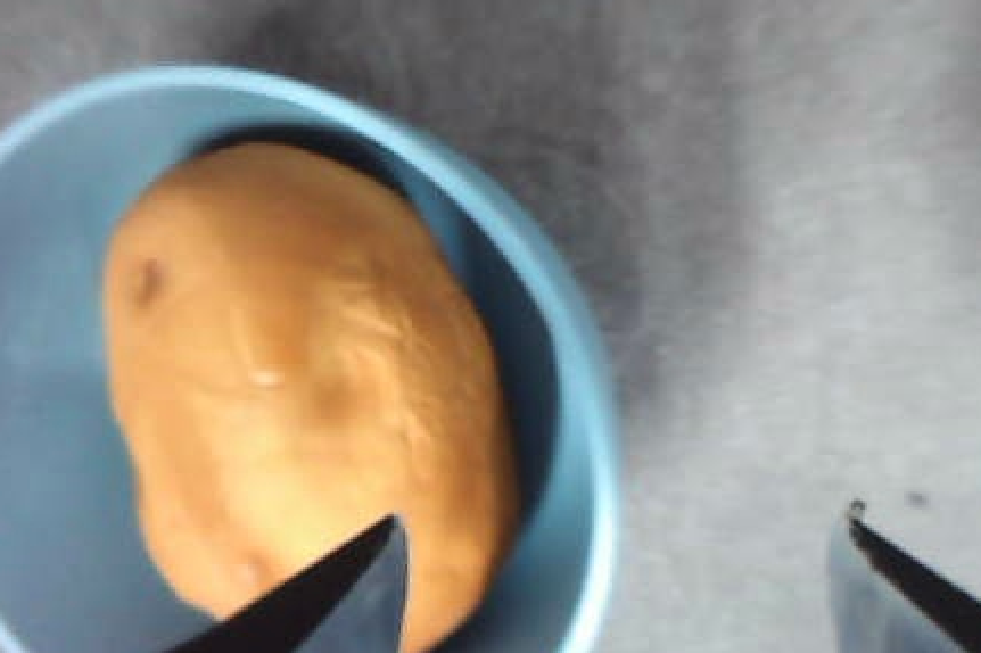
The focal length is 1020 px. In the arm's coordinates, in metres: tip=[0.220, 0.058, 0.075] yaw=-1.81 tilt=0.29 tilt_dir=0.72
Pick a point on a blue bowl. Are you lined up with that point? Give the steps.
Blue bowl: at (17, 453)
Where the gripper would land: (717, 400)
Offset right in the picture: about -0.118 m
Offset up in the picture: about -0.005 m
Picture right, in the arm's axes = (cos(yaw), sin(yaw)) = (cos(-1.81), sin(-1.81)) = (-0.237, -0.972)
Picture up, in the arm's axes = (-sin(yaw), cos(yaw)) = (0.972, -0.237)
Move = offset right * picture right + offset up * picture up = -0.118 * (-0.237, -0.972) + (-0.005) * (0.972, -0.237) = (0.023, 0.116) m
Target = tip + move = (0.220, 0.058) + (0.023, 0.116) = (0.243, 0.174) m
Length of the move = sqrt(0.023^2 + 0.116^2) = 0.118 m
Lined up (within 0.02 m)? 0.118 >= 0.02, so no
